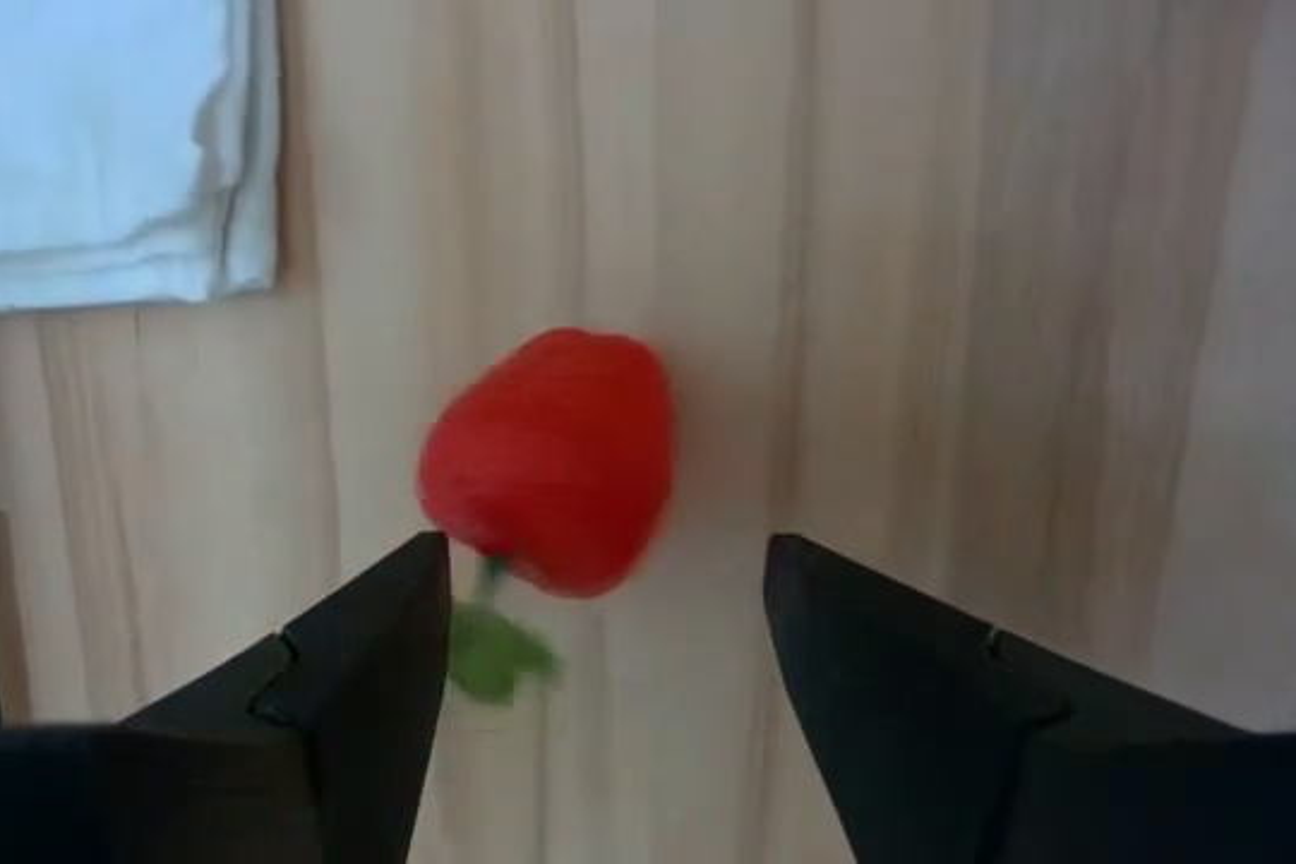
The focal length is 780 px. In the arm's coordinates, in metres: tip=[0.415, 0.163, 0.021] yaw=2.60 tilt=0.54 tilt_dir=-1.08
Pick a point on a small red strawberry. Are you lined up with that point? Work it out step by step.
Small red strawberry: pixel (550, 462)
Spot straight below the gripper: (634, 560)
Gap right in the image ~ -0.009 m
Gap up in the image ~ 0.015 m
Image right, in the arm's axes = (cos(yaw), sin(yaw)) = (cos(2.60), sin(2.60)) = (-0.857, 0.516)
Image up, in the arm's axes = (-sin(yaw), cos(yaw)) = (-0.516, -0.857)
Move = gap right * image right + gap up * image up = -0.009 * (-0.857, 0.516) + 0.015 * (-0.516, -0.857) = (0.000, -0.017) m
Target = tip + move = (0.415, 0.163) + (0.000, -0.017) = (0.415, 0.146) m
Distance to move = sqrt(0.000**2 + (-0.017)**2) = 0.017 m
Lined up (within 0.02 m)? 0.017 < 0.02, so yes
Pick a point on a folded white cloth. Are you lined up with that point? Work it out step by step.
Folded white cloth: pixel (80, 145)
Spot straight below the gripper: (634, 560)
Gap right in the image ~ -0.132 m
Gap up in the image ~ 0.080 m
Image right, in the arm's axes = (cos(yaw), sin(yaw)) = (cos(2.60), sin(2.60)) = (-0.857, 0.516)
Image up, in the arm's axes = (-sin(yaw), cos(yaw)) = (-0.516, -0.857)
Move = gap right * image right + gap up * image up = -0.132 * (-0.857, 0.516) + 0.080 * (-0.516, -0.857) = (0.072, -0.137) m
Target = tip + move = (0.415, 0.163) + (0.072, -0.137) = (0.487, 0.026) m
Distance to move = sqrt(0.072**2 + (-0.137)**2) = 0.155 m
Lined up (within 0.02 m)? 0.155 >= 0.02, so no
